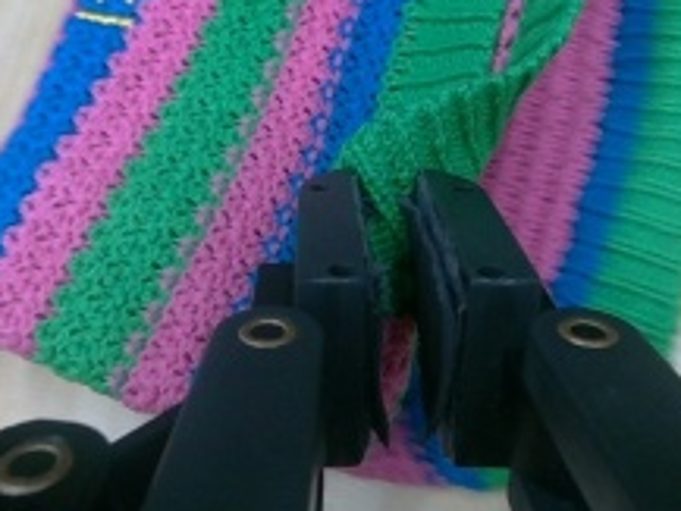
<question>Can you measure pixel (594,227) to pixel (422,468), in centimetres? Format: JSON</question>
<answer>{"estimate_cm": 5}</answer>
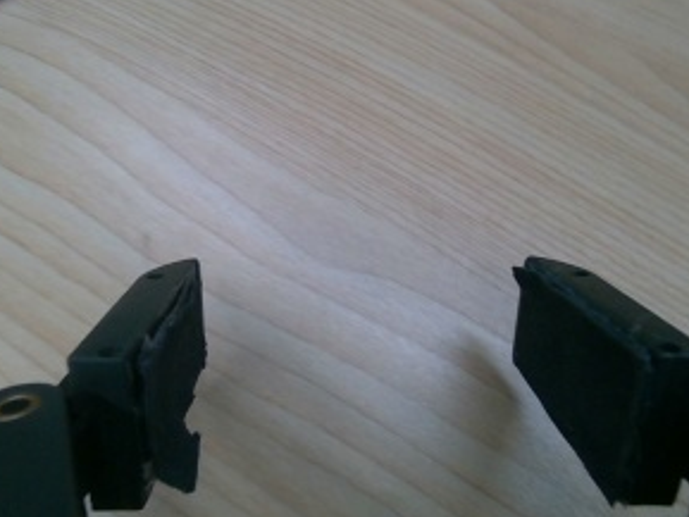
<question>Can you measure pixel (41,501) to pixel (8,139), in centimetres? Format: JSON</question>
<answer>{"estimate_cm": 12}</answer>
